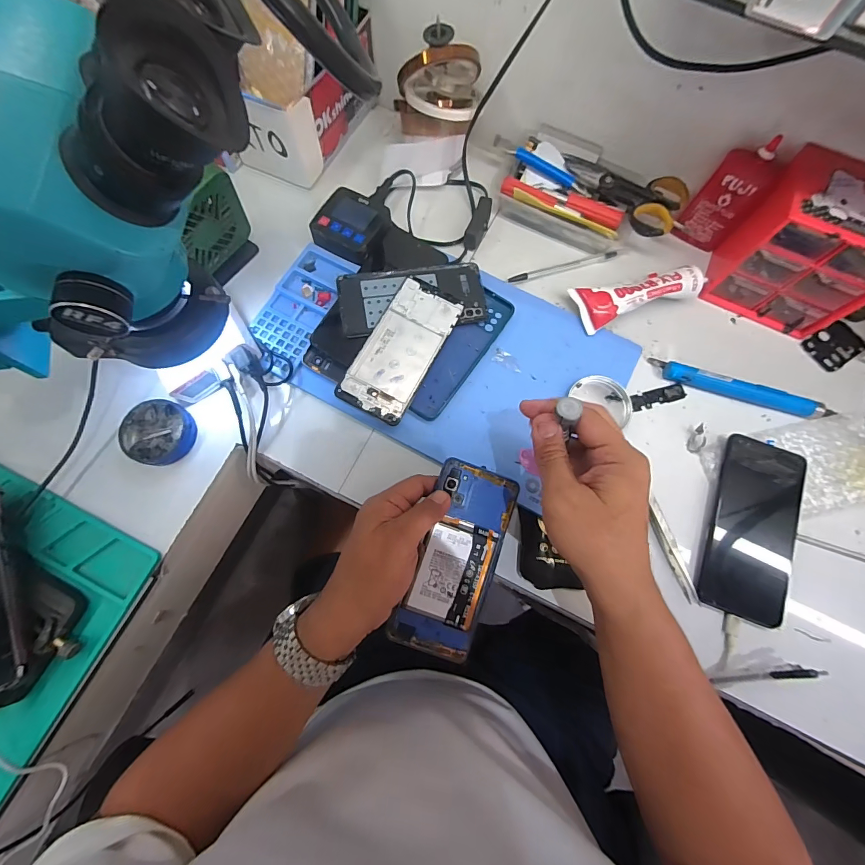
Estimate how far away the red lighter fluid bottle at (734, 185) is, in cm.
43.2
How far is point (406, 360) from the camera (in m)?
0.40
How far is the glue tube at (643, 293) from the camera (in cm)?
43.3
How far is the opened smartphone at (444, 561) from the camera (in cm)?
33.9
